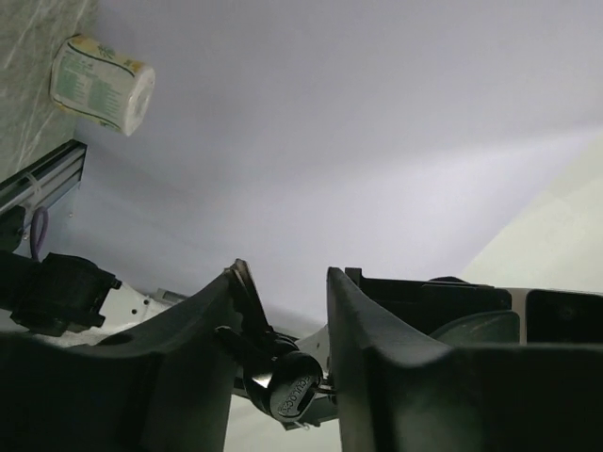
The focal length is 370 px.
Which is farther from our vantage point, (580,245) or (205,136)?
(580,245)

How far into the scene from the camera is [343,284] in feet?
0.385

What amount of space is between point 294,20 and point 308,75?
84 millimetres

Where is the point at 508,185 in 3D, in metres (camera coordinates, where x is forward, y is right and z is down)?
(0.741, 0.421, -0.086)

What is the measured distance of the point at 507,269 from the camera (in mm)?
876

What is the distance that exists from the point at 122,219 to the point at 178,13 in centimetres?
38.7

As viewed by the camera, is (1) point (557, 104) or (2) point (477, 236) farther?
(2) point (477, 236)

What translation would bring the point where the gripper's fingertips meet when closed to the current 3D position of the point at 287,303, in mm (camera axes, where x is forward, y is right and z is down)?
(720, -23, 159)

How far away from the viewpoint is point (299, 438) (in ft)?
4.110

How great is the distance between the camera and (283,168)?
0.685 meters

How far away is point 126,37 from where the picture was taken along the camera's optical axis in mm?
550

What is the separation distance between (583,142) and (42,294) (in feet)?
2.988

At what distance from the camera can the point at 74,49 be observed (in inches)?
17.46

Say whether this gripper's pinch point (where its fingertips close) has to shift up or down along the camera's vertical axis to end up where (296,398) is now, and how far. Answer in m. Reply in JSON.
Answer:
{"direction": "down", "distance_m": 0.042}

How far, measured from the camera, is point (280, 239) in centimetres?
77.0

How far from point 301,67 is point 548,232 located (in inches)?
26.09

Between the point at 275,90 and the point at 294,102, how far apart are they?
1.44 inches

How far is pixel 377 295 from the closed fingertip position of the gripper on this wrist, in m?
0.094

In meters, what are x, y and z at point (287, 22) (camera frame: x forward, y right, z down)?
(0.558, -0.019, -0.315)

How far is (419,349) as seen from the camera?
0.067 metres

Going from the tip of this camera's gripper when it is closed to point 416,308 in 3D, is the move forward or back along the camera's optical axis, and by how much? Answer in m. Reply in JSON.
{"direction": "forward", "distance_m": 0.057}

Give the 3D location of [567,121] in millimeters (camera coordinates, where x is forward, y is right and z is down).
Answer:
(674, 495, -199)

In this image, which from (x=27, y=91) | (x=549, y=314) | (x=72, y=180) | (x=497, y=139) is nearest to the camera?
(x=549, y=314)

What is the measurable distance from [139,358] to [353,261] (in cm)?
77.2

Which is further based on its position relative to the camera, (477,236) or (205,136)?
(477,236)

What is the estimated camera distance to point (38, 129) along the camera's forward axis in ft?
1.517

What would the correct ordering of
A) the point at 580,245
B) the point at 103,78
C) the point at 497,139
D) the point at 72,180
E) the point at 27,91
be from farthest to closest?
the point at 580,245
the point at 497,139
the point at 72,180
the point at 103,78
the point at 27,91
